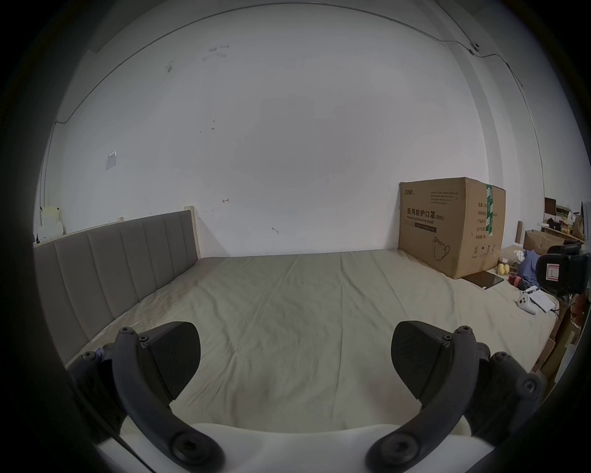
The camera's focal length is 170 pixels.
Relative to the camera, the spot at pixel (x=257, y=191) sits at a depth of 1.112 m.
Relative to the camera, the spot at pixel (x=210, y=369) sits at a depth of 0.299 m.
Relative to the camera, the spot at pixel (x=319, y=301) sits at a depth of 0.602 m.
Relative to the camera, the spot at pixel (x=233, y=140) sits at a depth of 1.030 m.
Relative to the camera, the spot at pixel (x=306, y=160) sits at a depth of 1.074 m.
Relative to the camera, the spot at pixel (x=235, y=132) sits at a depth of 1.017 m.
